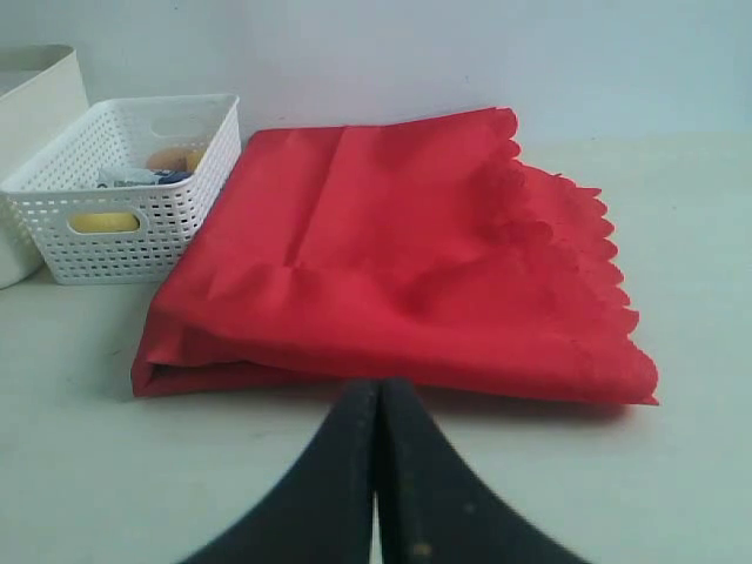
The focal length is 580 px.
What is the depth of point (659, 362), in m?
0.37
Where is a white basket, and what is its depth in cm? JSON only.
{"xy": [119, 132], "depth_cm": 61.2}
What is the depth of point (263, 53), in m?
0.63
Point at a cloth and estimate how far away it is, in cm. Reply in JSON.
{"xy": [401, 249], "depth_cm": 47.6}
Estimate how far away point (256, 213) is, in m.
0.50
